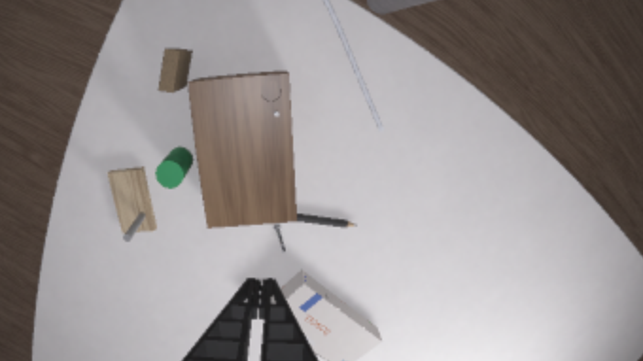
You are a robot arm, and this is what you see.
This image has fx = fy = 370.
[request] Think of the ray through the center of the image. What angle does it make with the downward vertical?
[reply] 22 deg.
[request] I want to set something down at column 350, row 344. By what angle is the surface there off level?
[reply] 0 deg.
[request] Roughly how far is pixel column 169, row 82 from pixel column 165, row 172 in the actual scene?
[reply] 9.3 cm.
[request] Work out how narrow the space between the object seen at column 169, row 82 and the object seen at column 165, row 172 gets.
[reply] 6.9 cm.
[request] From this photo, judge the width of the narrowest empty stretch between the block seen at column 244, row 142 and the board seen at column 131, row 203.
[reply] 7.7 cm.
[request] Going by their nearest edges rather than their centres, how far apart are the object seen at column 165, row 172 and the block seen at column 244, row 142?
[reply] 1.6 cm.
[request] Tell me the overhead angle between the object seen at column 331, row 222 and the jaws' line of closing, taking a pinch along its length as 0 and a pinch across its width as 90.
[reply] 9 deg.
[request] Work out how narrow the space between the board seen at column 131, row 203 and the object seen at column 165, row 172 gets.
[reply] 3.2 cm.
